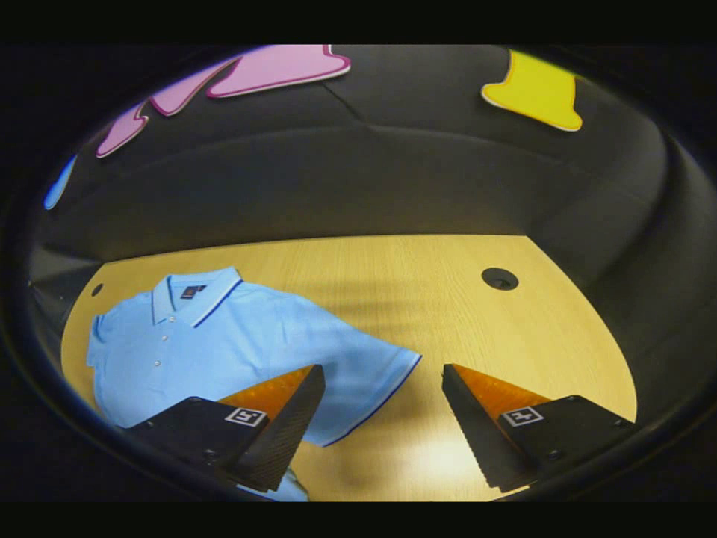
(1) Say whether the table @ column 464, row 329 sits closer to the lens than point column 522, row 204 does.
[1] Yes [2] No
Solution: [1] Yes
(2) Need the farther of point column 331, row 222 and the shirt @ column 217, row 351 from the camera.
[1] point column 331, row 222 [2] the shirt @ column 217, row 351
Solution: [1] point column 331, row 222
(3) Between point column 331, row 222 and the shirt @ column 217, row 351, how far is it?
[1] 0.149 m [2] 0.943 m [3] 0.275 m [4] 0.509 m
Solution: [3] 0.275 m
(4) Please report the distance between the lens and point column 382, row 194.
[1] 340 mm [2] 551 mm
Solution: [1] 340 mm
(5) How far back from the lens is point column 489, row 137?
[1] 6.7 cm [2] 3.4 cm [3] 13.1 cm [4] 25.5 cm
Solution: [4] 25.5 cm
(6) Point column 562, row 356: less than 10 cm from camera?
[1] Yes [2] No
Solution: [2] No
